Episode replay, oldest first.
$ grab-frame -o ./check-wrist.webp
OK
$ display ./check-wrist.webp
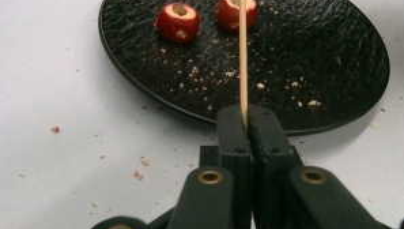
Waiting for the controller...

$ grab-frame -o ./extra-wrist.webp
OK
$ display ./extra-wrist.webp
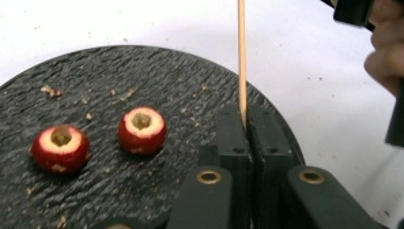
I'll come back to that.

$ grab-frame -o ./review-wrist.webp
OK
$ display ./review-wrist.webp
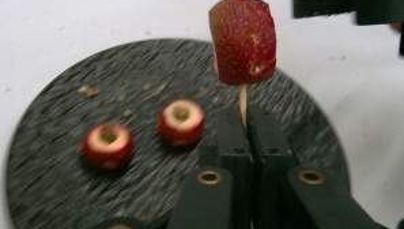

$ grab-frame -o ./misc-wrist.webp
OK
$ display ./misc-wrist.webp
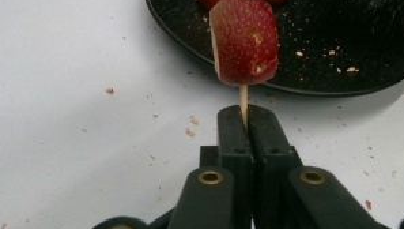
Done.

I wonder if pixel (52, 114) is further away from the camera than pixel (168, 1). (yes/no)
No.

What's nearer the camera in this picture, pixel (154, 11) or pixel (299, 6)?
Pixel (154, 11).

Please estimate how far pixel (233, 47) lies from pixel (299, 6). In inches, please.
7.3 inches.

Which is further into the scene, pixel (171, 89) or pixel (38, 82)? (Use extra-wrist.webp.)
Pixel (171, 89).

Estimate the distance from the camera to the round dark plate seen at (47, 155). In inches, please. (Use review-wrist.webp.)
6.9 inches.

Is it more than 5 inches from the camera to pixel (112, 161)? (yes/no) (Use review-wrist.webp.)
Yes.

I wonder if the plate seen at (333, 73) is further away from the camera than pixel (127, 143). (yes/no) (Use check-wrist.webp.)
Yes.

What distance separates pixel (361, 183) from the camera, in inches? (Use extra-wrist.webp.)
9.0 inches.

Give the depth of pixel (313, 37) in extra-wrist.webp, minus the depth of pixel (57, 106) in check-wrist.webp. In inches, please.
8.2 inches.

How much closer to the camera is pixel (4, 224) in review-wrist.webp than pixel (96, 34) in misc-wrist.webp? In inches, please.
1.6 inches.

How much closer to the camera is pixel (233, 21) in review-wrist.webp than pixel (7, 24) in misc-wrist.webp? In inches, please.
4.9 inches.

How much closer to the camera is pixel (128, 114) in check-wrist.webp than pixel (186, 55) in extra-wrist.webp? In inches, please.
3.2 inches.

